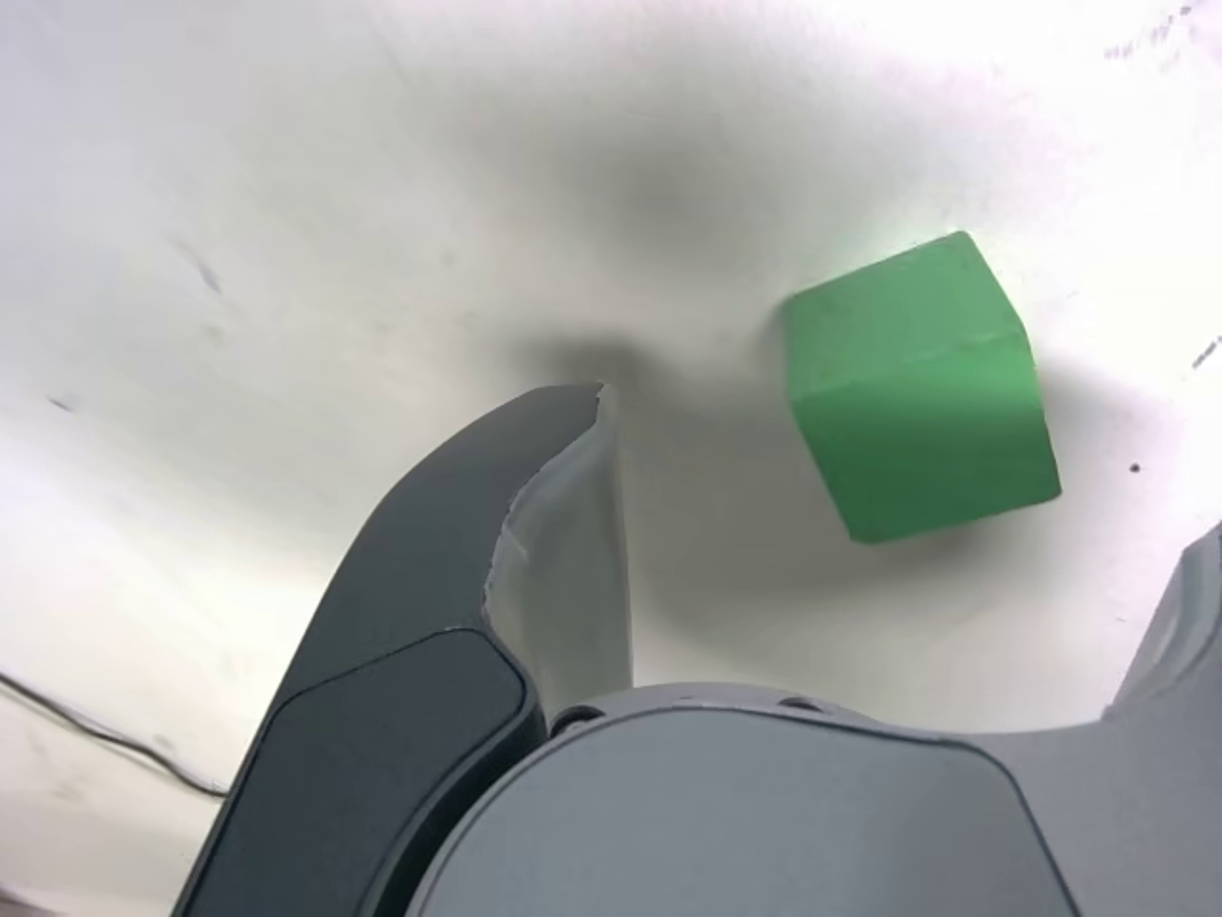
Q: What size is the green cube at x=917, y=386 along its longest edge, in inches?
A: 2
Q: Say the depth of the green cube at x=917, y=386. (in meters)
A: 0.13
